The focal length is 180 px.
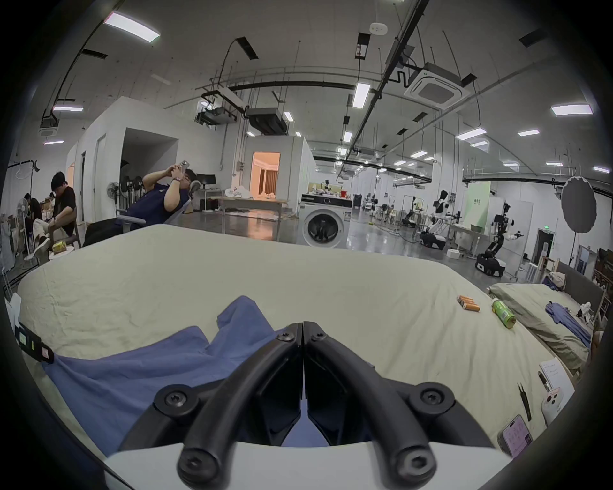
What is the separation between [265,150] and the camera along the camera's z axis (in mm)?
6423

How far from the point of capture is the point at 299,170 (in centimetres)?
651.5

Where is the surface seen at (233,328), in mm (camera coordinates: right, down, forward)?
(-145, 165, 319)

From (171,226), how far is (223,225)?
129.7 cm

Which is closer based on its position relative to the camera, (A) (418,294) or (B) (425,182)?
(A) (418,294)

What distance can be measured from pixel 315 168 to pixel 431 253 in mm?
6072

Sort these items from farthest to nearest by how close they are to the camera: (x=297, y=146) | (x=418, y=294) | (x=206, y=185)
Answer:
(x=297, y=146), (x=206, y=185), (x=418, y=294)

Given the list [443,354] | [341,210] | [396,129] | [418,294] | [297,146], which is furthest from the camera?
[396,129]

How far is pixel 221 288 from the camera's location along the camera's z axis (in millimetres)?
474

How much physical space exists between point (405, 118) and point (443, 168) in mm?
3145

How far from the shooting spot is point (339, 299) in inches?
19.68

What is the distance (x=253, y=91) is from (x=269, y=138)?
2088 mm

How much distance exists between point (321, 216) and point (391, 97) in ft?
21.706

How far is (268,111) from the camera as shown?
4.673m

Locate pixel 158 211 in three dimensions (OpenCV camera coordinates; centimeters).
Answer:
(-117.6, -26.9, 111.8)

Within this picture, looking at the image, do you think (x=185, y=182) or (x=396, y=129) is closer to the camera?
(x=185, y=182)

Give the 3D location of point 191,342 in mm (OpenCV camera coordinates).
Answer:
(-219, 185, 268)

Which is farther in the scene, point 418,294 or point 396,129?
point 396,129

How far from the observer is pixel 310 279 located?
0.605 meters

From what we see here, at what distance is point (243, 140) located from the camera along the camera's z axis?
6103mm

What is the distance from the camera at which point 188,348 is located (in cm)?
25.4

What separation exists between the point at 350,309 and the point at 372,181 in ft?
26.298

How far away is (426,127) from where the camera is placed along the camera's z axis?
4.864 m
